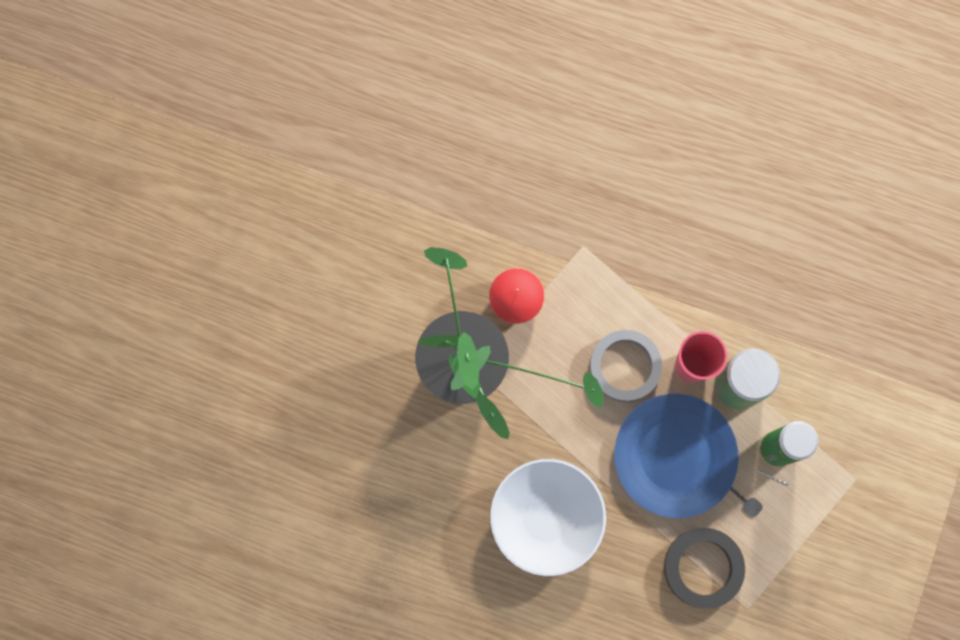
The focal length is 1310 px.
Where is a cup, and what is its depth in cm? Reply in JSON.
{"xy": [700, 357], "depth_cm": 193.3}
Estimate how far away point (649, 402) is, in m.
1.91
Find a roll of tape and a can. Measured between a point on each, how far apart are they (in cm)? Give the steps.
Roll of tape: pixel (732, 558), depth ≈ 186.1 cm
Can: pixel (747, 379), depth ≈ 182.1 cm
Difference across the image ≈ 25.7 cm
Depth difference = 186.1 − 182.1 = 4.0 cm
Total distance = √(difference across the image² + depth difference²) = √(25.7² + 4.0²) = 26.0 cm
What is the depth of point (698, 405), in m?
1.91
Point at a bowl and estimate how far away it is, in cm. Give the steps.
Position in the image: (548, 517)
Edge pixels: (548, 459), (548, 575)
Span in pixels = 575 − 459 = 116 px
Real span ≈ 16.3 cm
Distance from the camera = focal length × real span / span in pixels = 1310 × 16.3 / 116 = 184.1 cm
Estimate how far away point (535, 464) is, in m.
1.87
